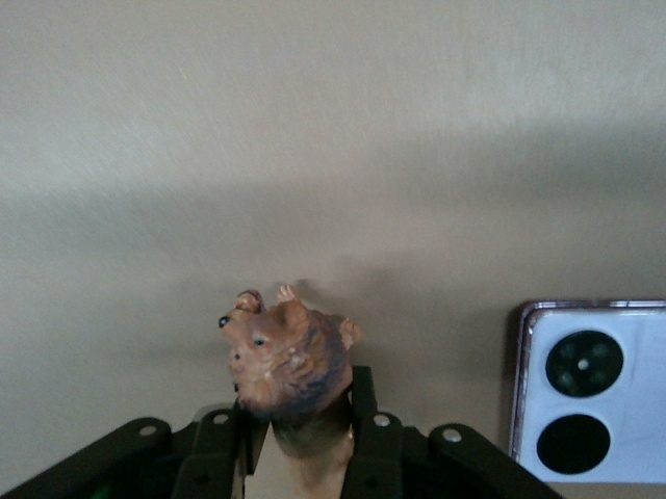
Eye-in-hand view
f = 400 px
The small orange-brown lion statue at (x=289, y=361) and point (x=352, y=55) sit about 12.0 centimeters from each other.
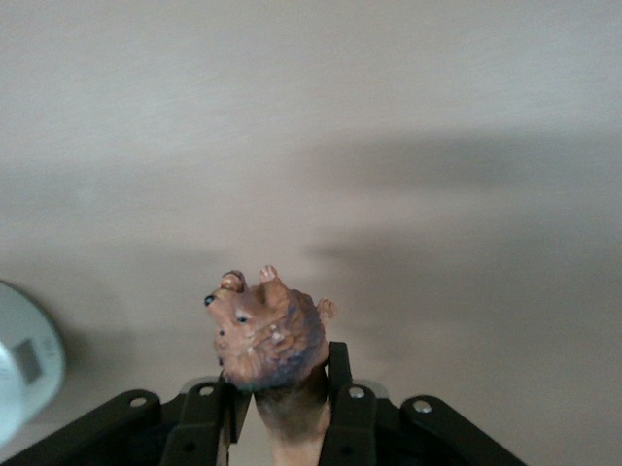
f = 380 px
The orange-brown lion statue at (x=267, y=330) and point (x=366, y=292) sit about 14.7 centimeters from each other.
